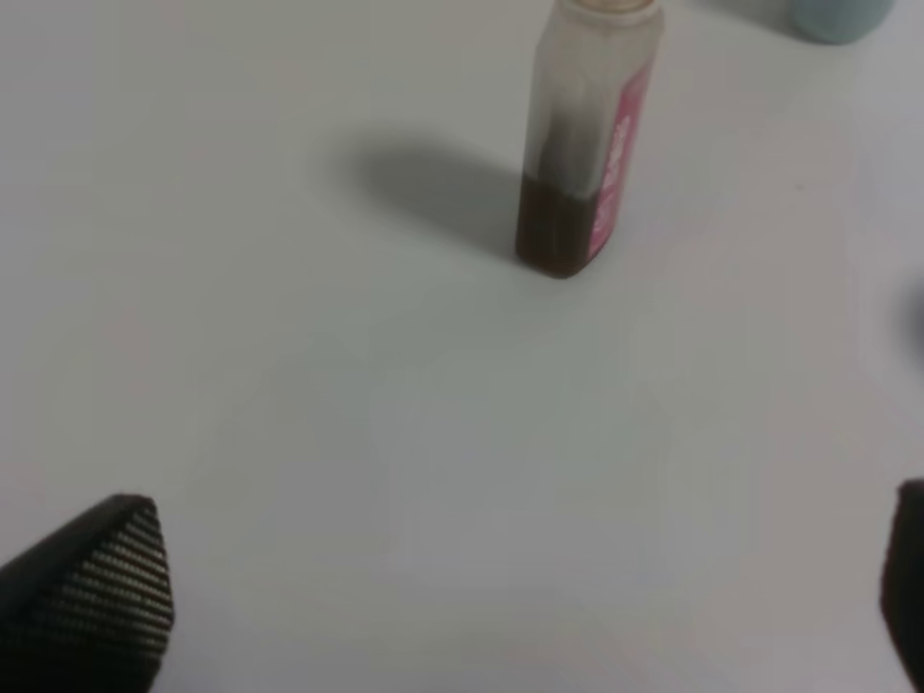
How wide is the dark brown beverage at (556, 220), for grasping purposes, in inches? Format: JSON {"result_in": 1.3}
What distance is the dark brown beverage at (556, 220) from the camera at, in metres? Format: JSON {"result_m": 0.380}
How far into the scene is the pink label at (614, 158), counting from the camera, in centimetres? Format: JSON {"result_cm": 35.2}
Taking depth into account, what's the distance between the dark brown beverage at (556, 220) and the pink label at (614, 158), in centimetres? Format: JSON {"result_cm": 4.0}
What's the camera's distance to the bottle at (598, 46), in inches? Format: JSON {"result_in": 12.3}
